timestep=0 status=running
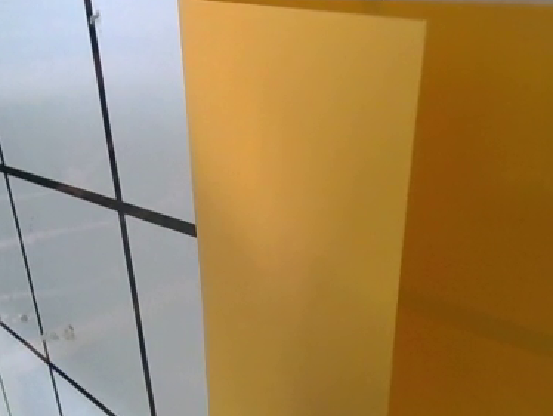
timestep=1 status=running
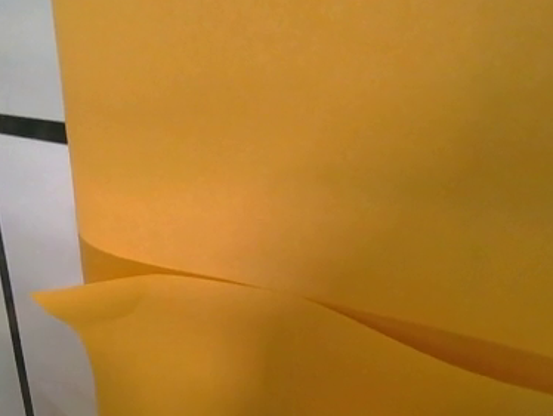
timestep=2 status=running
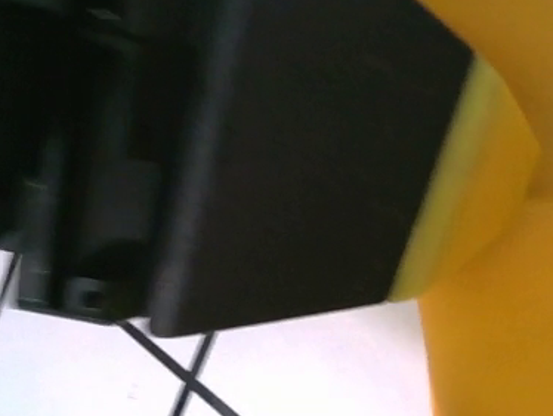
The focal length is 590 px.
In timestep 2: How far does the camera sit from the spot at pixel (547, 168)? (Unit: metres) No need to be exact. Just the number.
0.12
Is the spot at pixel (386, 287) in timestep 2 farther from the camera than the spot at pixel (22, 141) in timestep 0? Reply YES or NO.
NO.
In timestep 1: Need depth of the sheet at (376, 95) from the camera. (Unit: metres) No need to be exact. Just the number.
0.07
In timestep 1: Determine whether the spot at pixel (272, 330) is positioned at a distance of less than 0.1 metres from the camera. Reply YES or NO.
YES.
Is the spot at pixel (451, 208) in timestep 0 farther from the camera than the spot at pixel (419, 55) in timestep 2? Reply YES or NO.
YES.
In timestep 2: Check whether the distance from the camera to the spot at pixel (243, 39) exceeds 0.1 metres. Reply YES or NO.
NO.
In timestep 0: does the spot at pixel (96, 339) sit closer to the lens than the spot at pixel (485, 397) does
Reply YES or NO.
NO.
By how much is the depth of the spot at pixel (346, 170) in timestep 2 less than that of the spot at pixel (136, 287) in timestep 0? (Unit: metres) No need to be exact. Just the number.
0.12
